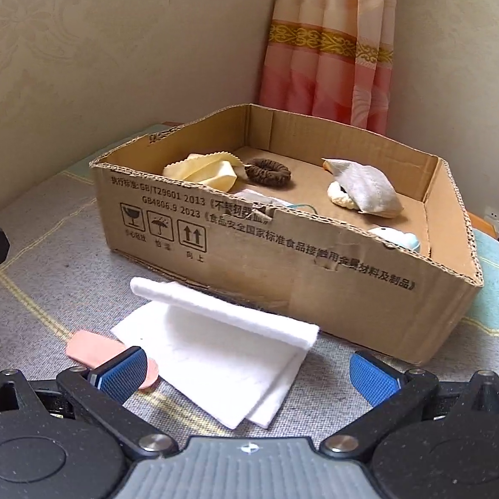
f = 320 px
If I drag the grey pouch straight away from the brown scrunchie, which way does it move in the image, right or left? right
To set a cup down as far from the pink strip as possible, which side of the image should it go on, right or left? right
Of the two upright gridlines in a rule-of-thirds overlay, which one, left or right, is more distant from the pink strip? right
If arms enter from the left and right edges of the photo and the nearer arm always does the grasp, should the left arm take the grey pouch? no
